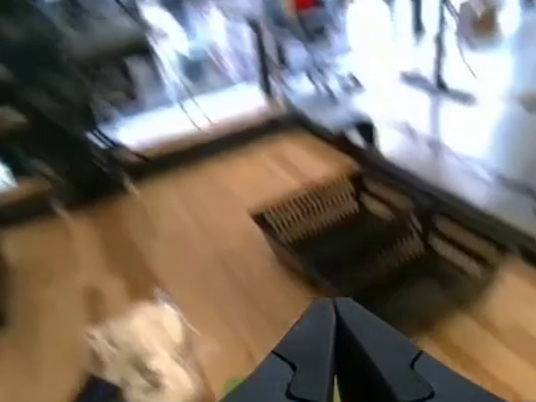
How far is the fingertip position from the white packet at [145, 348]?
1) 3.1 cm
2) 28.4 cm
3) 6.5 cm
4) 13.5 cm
2) 28.4 cm
